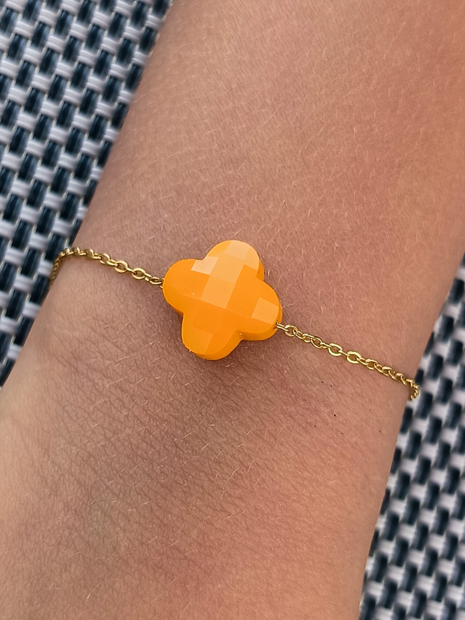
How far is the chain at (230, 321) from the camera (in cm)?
7.0
